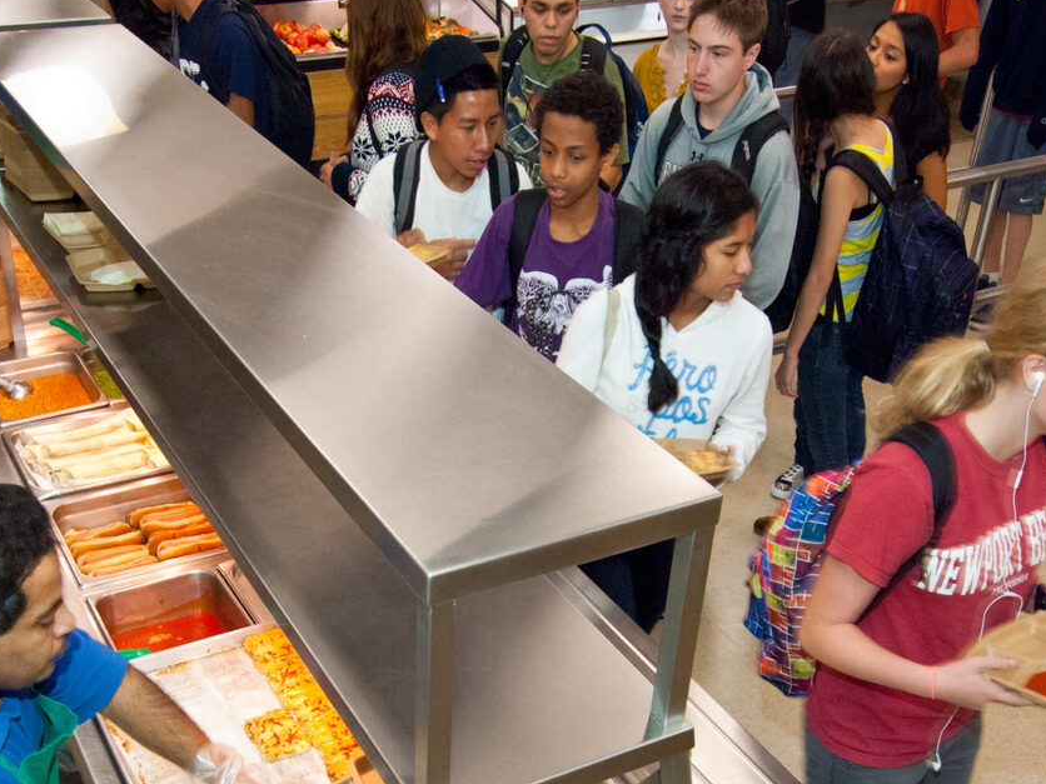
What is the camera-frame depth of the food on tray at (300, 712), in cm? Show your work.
Opposite edges: (246, 640), (339, 778)
Physical size across the view ≈ 36.5 cm
Size in pixels = √((339 - 246)² + (778 - 640)²) = 166 px
Focal length ≈ 1280 px
Distance = focal length · physical size / size in pixels = 1280 · 36.5 / 166 = 281.4 cm
